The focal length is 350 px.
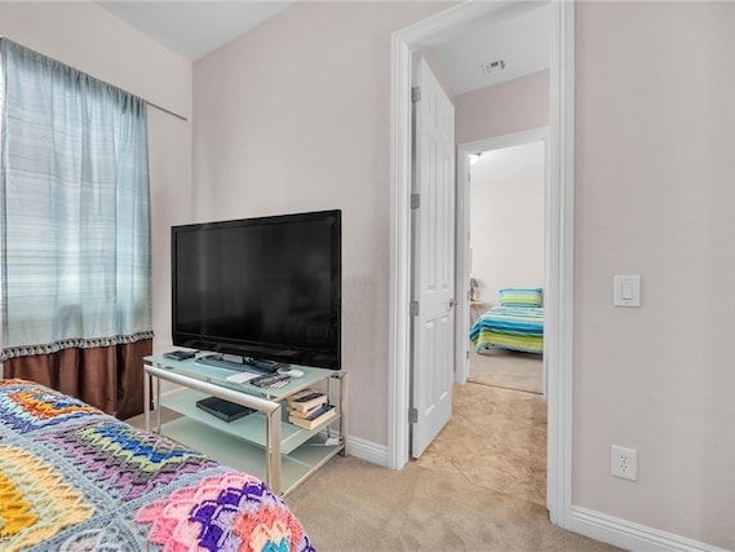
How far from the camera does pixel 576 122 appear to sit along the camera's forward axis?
1.49 m

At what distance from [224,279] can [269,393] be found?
0.81 m

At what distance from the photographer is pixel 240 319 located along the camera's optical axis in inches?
77.0

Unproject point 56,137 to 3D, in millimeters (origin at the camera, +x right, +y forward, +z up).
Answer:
(-1885, 1993, 835)

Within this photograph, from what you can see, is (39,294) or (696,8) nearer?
(696,8)

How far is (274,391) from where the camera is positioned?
1.56 meters

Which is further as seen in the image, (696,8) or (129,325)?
(129,325)

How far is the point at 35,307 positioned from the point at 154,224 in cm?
94

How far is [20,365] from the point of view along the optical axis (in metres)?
1.86

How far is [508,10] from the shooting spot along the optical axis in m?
1.65

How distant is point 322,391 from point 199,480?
1568mm

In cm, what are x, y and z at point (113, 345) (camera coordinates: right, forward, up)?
(-173, 226, -48)

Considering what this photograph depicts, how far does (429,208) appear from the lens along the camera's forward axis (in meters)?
2.13

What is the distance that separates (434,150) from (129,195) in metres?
2.11

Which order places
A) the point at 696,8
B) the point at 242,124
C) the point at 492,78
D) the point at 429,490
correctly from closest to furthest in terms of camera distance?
the point at 696,8
the point at 429,490
the point at 242,124
the point at 492,78

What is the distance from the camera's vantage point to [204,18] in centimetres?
237

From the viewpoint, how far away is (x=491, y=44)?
8.79 feet

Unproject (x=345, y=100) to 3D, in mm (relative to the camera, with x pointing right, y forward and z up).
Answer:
(-137, 2068, 1053)

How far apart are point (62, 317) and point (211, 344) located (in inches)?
37.0

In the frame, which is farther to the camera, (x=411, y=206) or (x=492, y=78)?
(x=492, y=78)

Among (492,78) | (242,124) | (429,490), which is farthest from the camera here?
(492,78)

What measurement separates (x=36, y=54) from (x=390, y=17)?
6.77 feet

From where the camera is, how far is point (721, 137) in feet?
4.19
